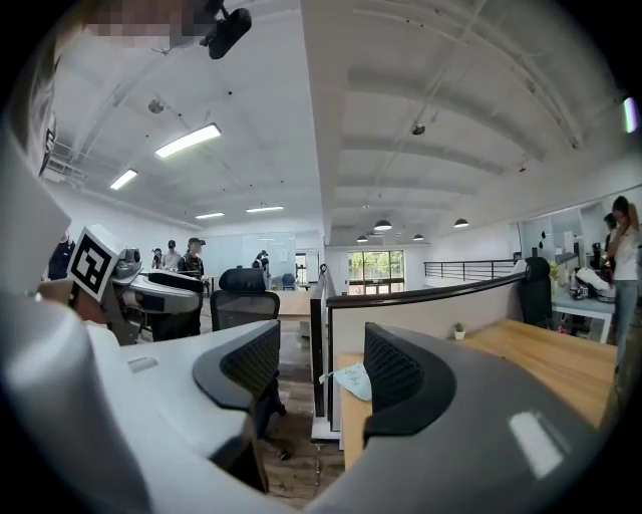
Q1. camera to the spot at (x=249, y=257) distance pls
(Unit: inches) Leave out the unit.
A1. 214.9

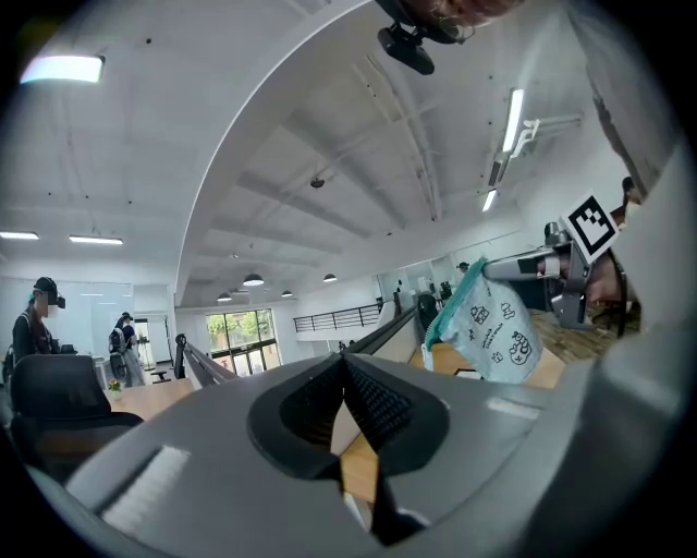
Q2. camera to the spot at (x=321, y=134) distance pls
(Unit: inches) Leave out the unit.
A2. 80.9

